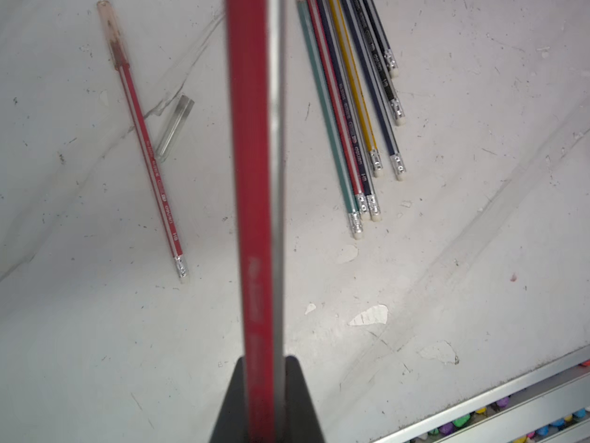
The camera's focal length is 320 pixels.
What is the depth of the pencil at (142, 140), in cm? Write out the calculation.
Physical span: about 20.4 cm
Endpoints: (103, 0), (183, 281)
Span in the image = sqrt((183 - 103)^2 + (281 - 0)^2) = 292 px
Depth = focal length * physical span / span in the image = 320 * 20.4 / 292 = 22.4 cm
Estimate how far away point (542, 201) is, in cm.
24.6
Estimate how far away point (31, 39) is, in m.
0.235
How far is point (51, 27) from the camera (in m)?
0.235
